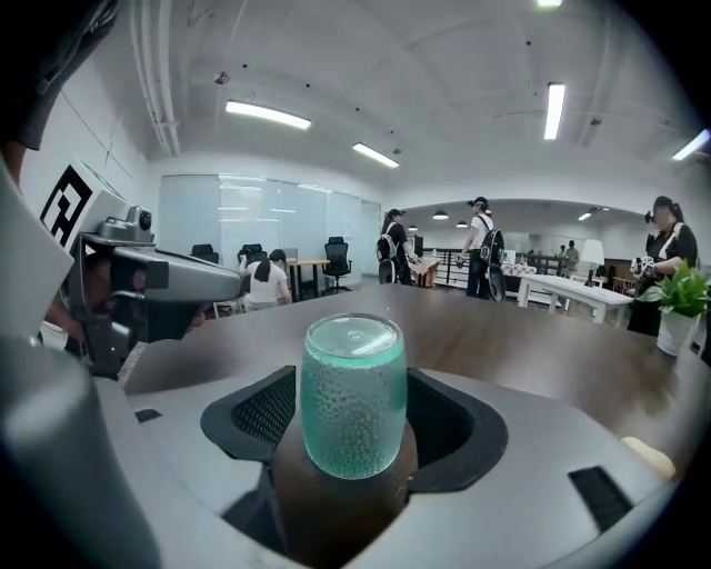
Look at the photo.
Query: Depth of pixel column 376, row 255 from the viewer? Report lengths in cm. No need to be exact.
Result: 493 cm
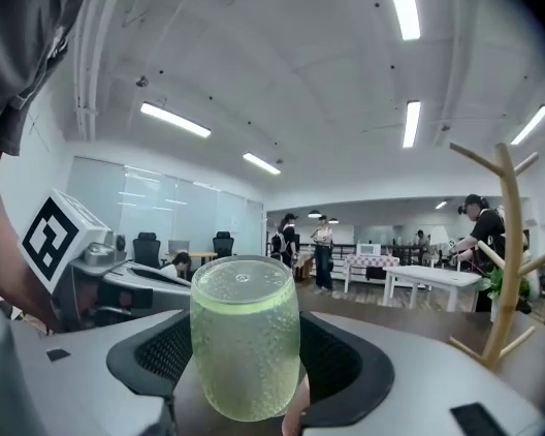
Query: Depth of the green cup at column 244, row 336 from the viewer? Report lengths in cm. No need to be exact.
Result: 6 cm
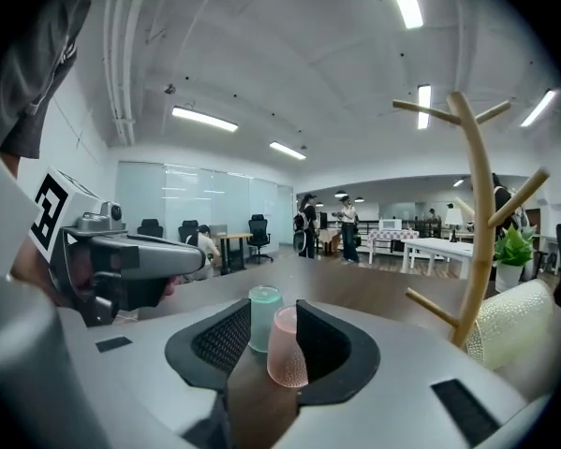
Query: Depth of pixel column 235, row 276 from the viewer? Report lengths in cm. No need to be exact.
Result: 53 cm
